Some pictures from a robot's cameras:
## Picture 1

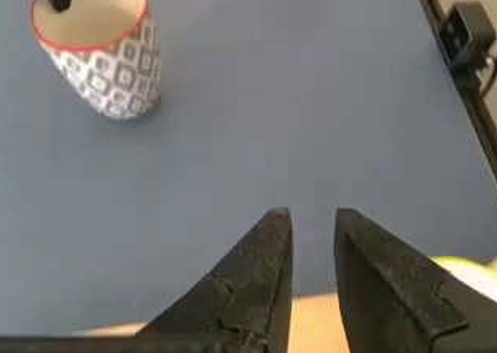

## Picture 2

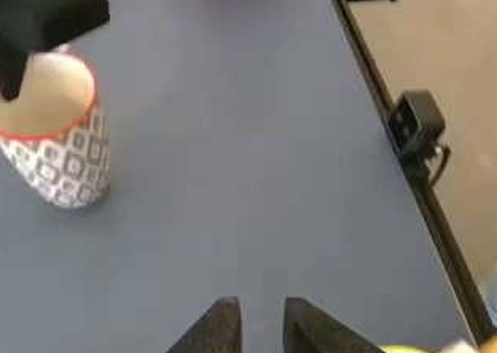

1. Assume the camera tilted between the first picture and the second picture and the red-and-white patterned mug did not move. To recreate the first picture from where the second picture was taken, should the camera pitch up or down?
down
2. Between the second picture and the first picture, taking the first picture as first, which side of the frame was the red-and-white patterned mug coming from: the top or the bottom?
the top
